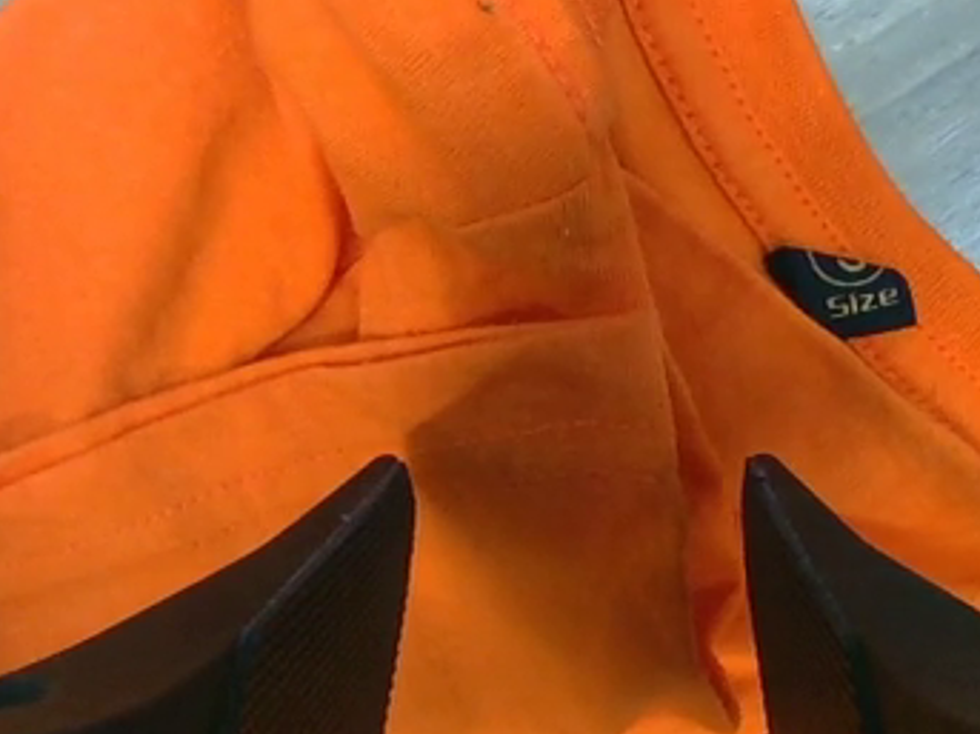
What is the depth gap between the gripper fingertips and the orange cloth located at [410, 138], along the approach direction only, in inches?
0.8 in

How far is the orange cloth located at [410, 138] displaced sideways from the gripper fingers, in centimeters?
left by 1.8 cm

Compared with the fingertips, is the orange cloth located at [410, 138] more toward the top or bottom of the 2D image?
top

